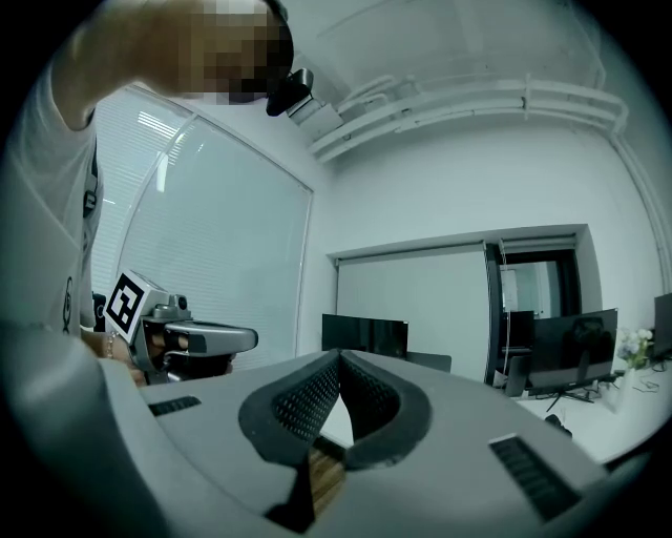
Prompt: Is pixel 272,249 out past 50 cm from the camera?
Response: yes

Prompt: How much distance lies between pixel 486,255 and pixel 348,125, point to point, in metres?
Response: 1.687 m or so.

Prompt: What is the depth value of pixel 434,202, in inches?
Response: 44.1 in.

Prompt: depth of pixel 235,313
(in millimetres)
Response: Around 940 mm.

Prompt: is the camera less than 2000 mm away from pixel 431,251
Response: yes

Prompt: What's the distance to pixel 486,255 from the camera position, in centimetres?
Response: It's roughly 95.0 cm from the lens.

